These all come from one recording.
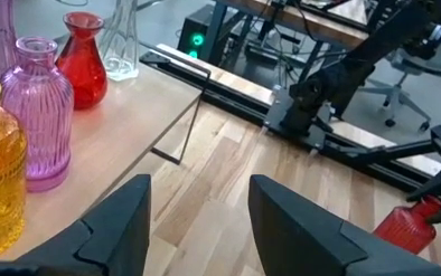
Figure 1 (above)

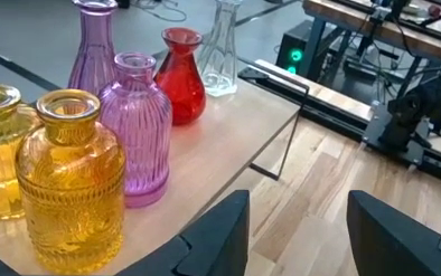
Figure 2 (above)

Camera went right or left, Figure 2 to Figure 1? right
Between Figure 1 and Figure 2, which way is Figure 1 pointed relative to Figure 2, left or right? right
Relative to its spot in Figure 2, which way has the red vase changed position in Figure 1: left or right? left
